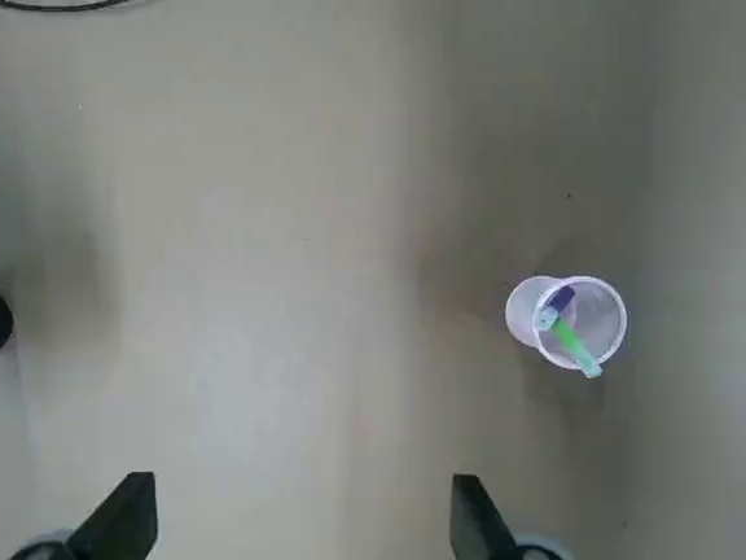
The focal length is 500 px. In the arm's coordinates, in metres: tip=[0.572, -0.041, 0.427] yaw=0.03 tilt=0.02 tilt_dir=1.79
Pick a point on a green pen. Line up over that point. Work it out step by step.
Green pen: at (571, 344)
Spot straight below the gripper: (334, 322)
Offset right in the image ≈ 0.232 m
Offset up in the image ≈ -0.010 m
Image right, in the arm's axes = (cos(yaw), sin(yaw)) = (cos(0.03), sin(0.03)) = (1.000, 0.030)
Image up, in the arm's axes = (-sin(yaw), cos(yaw)) = (-0.030, 1.000)
Move = offset right · image right + offset up · image up = 0.232 · (1.000, 0.030) + (-0.010) · (-0.030, 1.000) = (0.232, -0.003) m
New position = tip + move = (0.572, -0.041) + (0.232, -0.003) = (0.804, -0.044) m
Distance to move = √(0.232² + (-0.003)²) = 0.232 m
Already lined up (within 0.02 m)? 0.232 ≥ 0.02, so no
